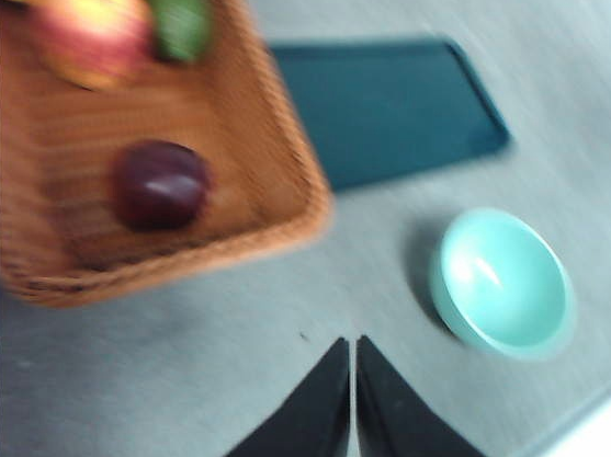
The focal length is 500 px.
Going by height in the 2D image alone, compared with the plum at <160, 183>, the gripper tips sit lower.
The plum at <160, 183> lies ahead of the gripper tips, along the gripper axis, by 19 cm.
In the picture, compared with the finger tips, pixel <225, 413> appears lower.
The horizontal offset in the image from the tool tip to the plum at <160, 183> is 12 cm to the left.
